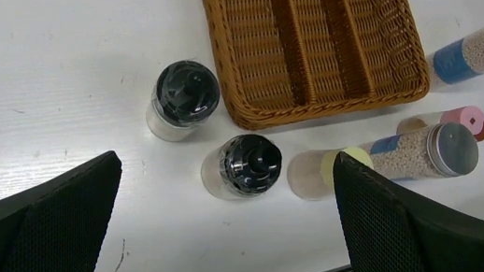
- the brown wicker tray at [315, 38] from gripper fingertips: 0.417 m.
